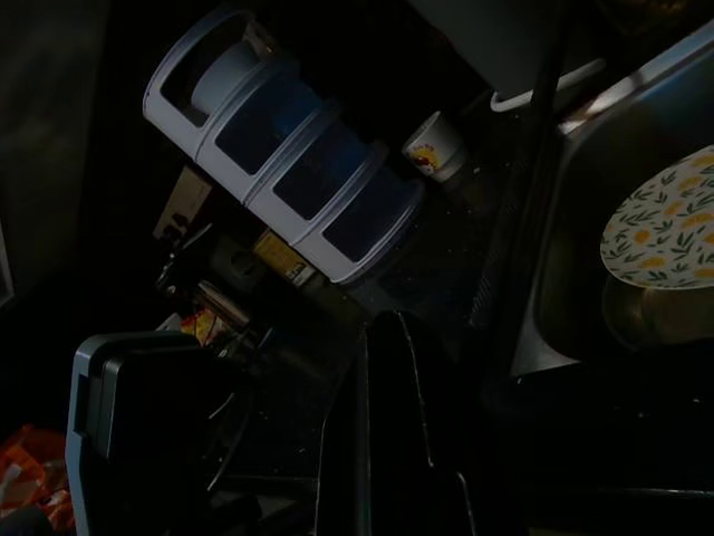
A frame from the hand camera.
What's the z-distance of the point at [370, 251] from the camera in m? About 0.707 m.
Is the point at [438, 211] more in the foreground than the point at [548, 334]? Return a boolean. False
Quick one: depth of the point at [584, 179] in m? About 0.487 m.
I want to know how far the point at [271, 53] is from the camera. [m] About 0.656 m.
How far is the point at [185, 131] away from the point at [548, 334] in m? About 0.558 m.
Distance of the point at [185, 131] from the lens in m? About 0.655 m.
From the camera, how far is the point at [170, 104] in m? About 0.632 m.
